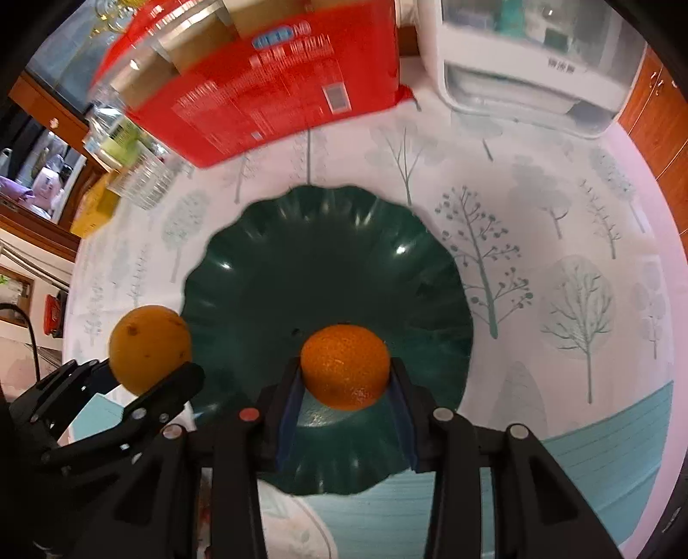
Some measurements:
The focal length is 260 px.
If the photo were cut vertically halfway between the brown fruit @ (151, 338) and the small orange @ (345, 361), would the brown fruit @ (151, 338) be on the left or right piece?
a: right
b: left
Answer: b: left
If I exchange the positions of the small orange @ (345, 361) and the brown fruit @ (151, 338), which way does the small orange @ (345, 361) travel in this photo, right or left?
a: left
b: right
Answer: a: left
